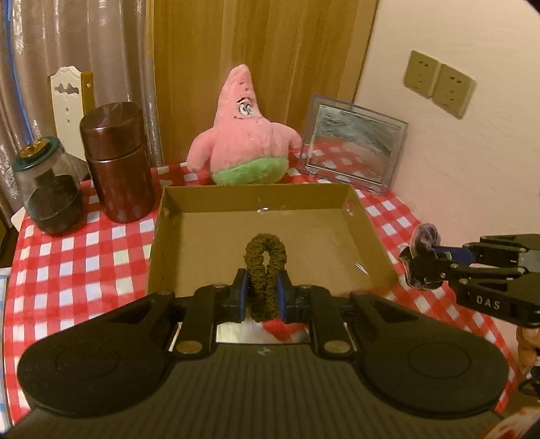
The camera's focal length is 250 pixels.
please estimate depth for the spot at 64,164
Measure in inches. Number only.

13.0

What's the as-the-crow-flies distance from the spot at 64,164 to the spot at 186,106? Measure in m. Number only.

0.266

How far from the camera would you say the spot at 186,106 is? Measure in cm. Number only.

46.3

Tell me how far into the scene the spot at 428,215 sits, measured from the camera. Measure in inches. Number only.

18.8

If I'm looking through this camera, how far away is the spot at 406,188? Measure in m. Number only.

0.527

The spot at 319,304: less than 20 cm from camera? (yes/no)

yes

